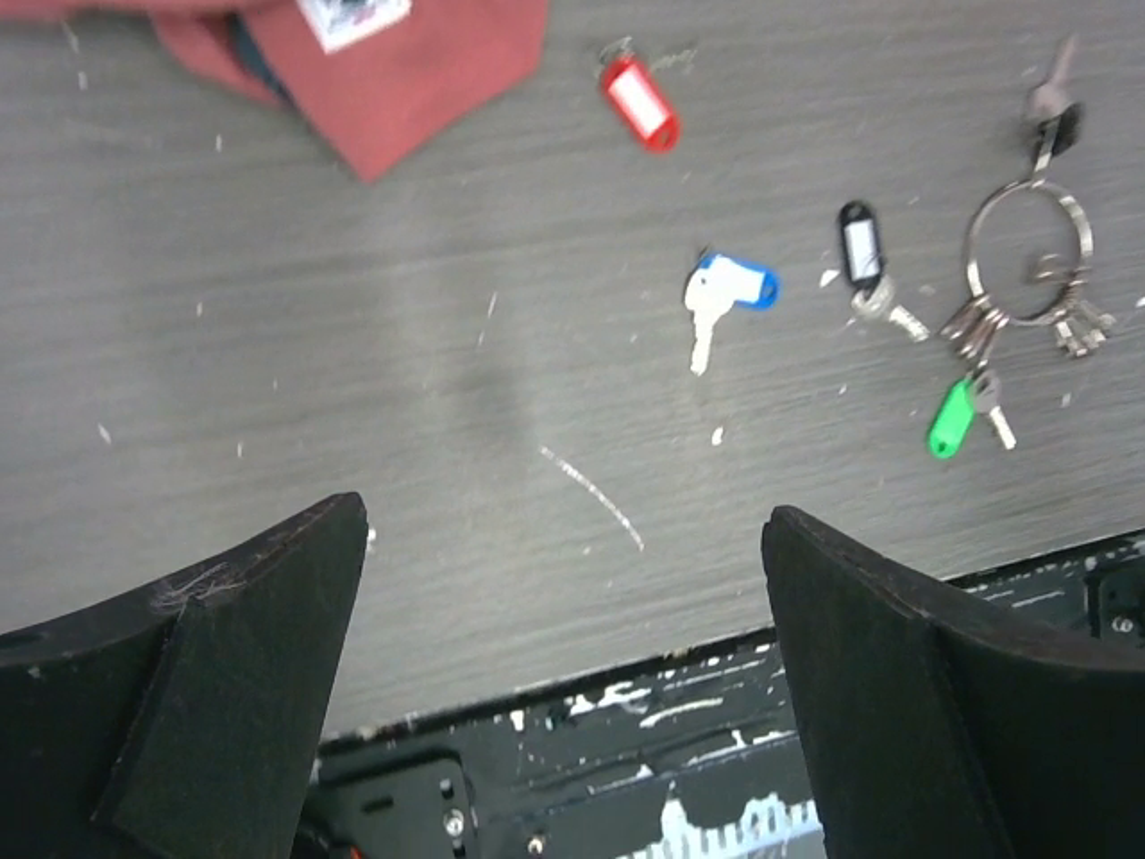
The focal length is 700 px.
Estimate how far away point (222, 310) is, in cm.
31.4
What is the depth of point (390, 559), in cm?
34.5
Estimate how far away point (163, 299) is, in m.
0.31
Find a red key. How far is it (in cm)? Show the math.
Position in the image: (639, 99)
Edges: (609, 61), (674, 145)
Size in the image = √((674 − 609)² + (145 − 61)²) = 106 px
True size ≈ 5.0 cm
Distance = focal length × true size ÷ size in the image = 700 × 5.0 ÷ 106 = 33.0 cm
